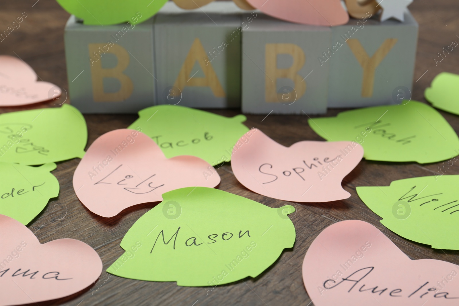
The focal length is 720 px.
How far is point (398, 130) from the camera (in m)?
0.348
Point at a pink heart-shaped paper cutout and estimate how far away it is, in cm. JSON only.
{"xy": [134, 173], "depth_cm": 30.9}
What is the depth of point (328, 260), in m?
0.263
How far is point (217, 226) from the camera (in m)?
0.278
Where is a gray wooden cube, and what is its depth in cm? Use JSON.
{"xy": [284, 68], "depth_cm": 36.1}
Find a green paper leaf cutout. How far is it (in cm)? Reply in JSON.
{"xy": [204, 239], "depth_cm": 27.2}
